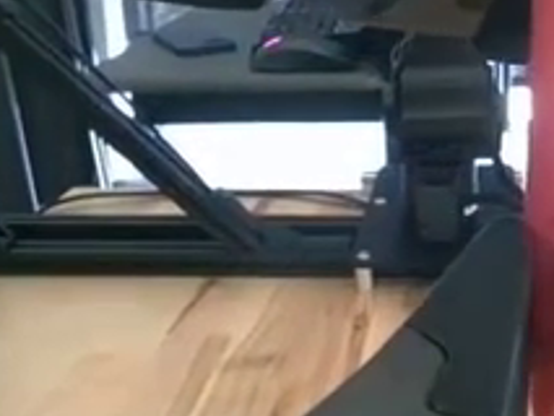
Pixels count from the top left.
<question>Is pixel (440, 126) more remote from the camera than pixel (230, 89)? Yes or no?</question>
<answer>no</answer>
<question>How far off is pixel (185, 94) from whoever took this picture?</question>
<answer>100.0 cm</answer>
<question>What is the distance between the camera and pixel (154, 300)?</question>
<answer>62.4 cm</answer>
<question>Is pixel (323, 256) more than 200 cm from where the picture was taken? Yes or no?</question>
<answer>no</answer>
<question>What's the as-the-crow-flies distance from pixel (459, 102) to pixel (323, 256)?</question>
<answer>15.0 cm</answer>
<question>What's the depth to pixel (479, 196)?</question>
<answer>62.1 cm</answer>
